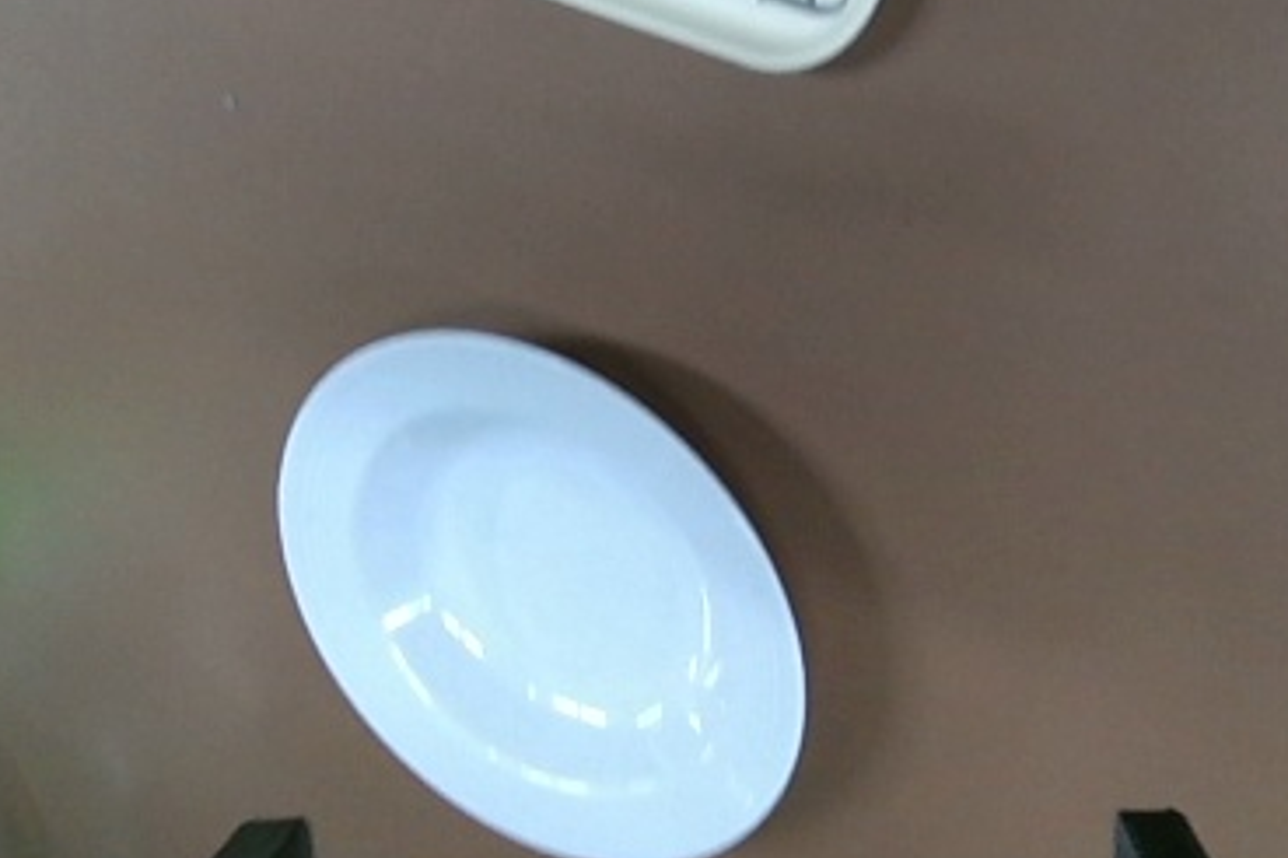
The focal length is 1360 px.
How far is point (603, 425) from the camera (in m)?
0.439
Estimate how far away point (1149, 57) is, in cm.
35.5
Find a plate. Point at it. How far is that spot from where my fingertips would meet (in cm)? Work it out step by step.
Where the fingertips would meet: pixel (720, 835), depth: about 16.4 cm
Plate: pixel (540, 597), depth: about 50.8 cm
Ahead = object depth - fingertip depth = 50.8 - 16.4 = 34.4 cm
Right of the fingertips: about -9.0 cm
Down from the fingertips: about 3.6 cm
Distance = sqrt(ahead^2 + right^2 + down^2) = sqrt(34.4^2 + (-9.0)^2 + 3.6^2) = 35.7 cm
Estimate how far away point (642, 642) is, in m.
0.493
